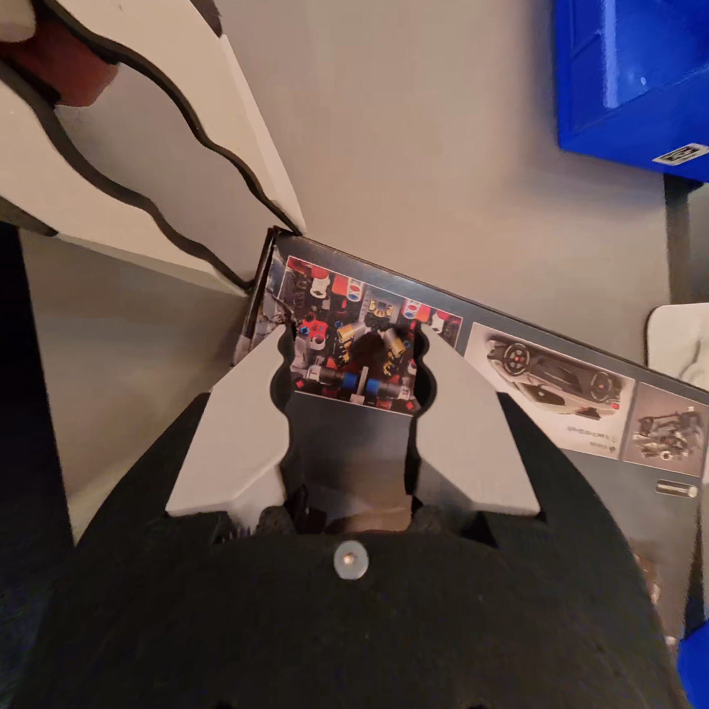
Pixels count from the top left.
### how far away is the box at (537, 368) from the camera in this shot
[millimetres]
186 millimetres

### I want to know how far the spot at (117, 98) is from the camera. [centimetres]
17 centimetres

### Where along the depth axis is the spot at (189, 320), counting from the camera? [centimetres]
18 centimetres

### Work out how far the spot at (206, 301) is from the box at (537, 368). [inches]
8 inches

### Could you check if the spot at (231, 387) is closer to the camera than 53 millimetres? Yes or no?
No

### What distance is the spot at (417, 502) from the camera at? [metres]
0.16 metres

